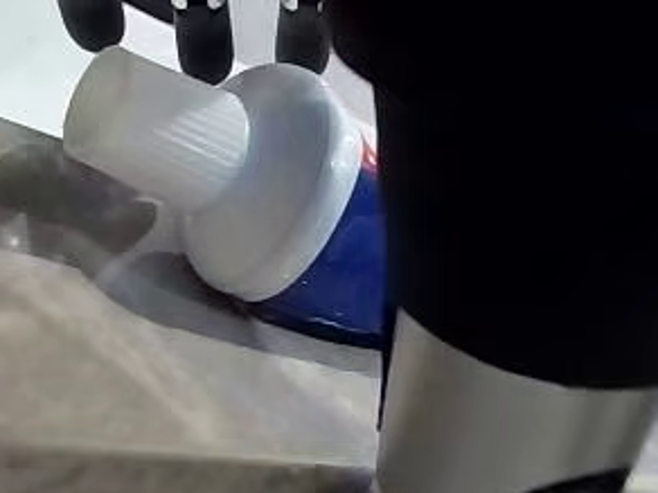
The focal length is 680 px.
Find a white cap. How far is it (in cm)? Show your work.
Pixel: (167, 133)
Edges: (76, 88), (238, 169)
Apparent size = √((238 - 76)² + (169 - 88)²) = 181 px
Actual size ≈ 3.0 cm
Distance from the camera = focal length × actual size / apparent size = 680 × 3.0 / 181 = 11.3 cm
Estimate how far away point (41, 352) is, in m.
0.09
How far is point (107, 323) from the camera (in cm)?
10.0
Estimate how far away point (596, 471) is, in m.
0.07
